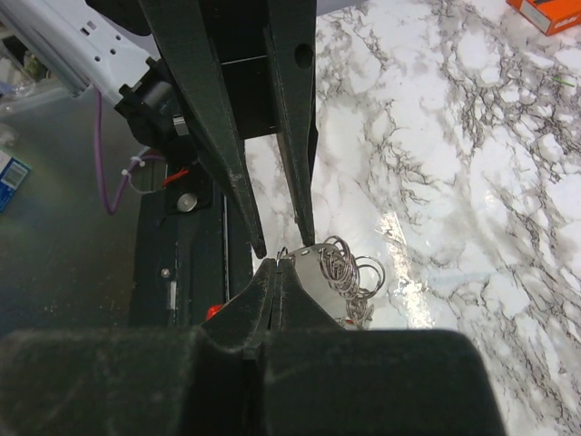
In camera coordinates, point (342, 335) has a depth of 0.03 m.
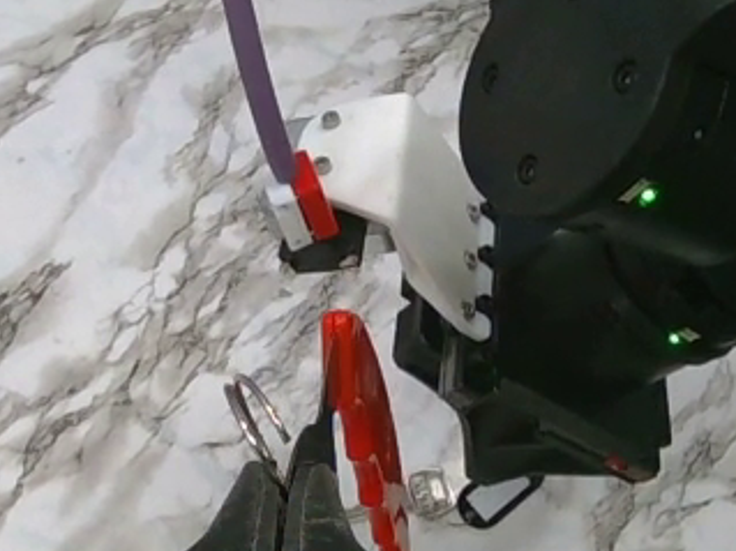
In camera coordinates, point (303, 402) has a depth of 0.44 m.
